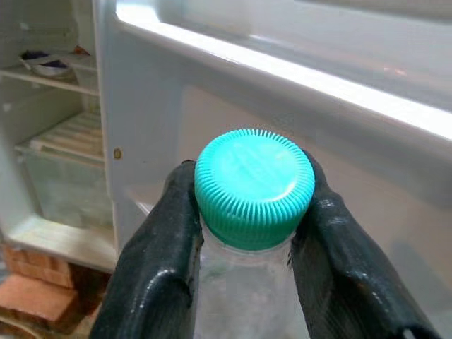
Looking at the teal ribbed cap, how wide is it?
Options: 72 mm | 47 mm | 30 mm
30 mm
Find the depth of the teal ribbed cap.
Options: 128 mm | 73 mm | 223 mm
73 mm
